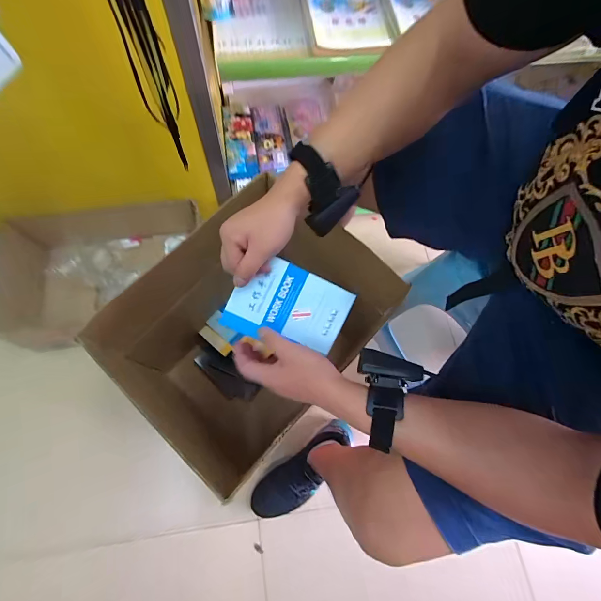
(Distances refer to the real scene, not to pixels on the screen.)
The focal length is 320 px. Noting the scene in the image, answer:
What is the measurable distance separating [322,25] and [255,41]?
0.426 feet

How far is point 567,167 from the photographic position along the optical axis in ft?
0.93

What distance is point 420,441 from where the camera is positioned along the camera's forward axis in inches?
12.71

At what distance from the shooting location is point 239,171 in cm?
84.8

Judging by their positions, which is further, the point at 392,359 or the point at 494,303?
the point at 494,303

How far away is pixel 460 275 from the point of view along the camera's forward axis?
0.56 meters

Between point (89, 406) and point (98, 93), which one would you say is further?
point (89, 406)

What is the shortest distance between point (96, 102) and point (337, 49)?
43.8cm

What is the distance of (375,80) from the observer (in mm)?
338

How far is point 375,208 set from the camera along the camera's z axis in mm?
552

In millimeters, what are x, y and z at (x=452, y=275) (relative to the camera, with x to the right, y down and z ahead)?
(260, -42, 572)

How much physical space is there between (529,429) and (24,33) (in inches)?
30.19

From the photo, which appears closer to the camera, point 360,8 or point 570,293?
point 570,293

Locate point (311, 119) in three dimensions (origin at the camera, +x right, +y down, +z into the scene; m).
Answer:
(0.026, -0.487, 0.892)

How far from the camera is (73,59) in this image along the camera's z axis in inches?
18.88

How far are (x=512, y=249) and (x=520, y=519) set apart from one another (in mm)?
264

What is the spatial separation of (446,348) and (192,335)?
2.055 feet

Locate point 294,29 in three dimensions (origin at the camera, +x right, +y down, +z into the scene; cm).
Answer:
(-1.3, -50.7, 62.0)

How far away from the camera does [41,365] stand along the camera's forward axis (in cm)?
107.8

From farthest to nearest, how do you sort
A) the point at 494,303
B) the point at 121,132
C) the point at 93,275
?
the point at 93,275, the point at 121,132, the point at 494,303

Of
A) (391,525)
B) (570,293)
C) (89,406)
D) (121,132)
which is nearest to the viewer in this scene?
(570,293)

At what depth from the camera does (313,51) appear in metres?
0.60

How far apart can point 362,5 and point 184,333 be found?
79.3 cm
